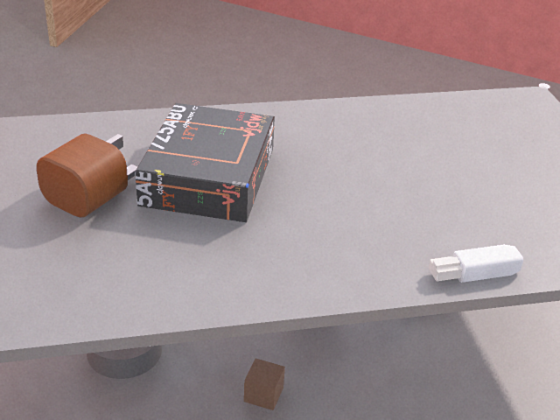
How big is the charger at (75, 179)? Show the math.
True size ≈ 5.4 cm
Endpoints: (45, 197), (120, 153)
Apparent size = √((120 − 45)² + (197 − 153)²) = 87 px
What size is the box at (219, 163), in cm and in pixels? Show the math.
True size ≈ 7.7 cm
Endpoints: (146, 152), (265, 170)
Apparent size = √((265 − 146)² + (170 − 152)²) = 120 px
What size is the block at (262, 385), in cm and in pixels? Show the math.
True size ≈ 3.0 cm
Endpoints: (257, 405), (270, 362)
Apparent size = √((270 − 257)² + (405 − 362)²) = 45 px
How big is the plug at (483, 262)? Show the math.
True size ≈ 5.4 cm
Endpoints: (430, 271), (523, 257)
Apparent size = √((523 − 430)² + (271 − 257)²) = 94 px
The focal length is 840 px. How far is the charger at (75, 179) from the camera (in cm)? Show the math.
Depth = focal length × true size ÷ apparent size = 840 × 5.4 ÷ 87 = 52.1 cm
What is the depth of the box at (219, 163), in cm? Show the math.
Depth = focal length × true size ÷ apparent size = 840 × 7.7 ÷ 120 = 53.9 cm
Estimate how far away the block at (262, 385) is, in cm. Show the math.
Depth = focal length × true size ÷ apparent size = 840 × 3.0 ÷ 45 = 56.0 cm
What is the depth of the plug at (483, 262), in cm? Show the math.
Depth = focal length × true size ÷ apparent size = 840 × 5.4 ÷ 94 = 48.3 cm
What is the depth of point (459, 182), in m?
0.56
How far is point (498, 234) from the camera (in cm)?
51.3
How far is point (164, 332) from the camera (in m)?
0.43
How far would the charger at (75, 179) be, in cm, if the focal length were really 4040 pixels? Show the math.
Depth = focal length × true size ÷ apparent size = 4040 × 5.4 ÷ 87 = 250.8 cm
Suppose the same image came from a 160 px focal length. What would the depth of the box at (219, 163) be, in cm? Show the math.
Depth = focal length × true size ÷ apparent size = 160 × 7.7 ÷ 120 = 10.3 cm
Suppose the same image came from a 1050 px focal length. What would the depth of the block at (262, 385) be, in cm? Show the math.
Depth = focal length × true size ÷ apparent size = 1050 × 3.0 ÷ 45 = 70.0 cm
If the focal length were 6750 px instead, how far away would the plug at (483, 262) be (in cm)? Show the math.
Depth = focal length × true size ÷ apparent size = 6750 × 5.4 ÷ 94 = 387.8 cm
